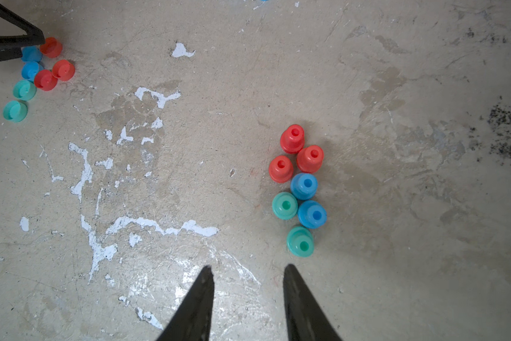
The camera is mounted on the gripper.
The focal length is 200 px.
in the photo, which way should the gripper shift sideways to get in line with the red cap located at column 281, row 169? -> right
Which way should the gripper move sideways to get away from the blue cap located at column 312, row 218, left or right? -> left
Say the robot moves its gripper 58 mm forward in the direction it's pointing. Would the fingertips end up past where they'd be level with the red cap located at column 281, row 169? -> no
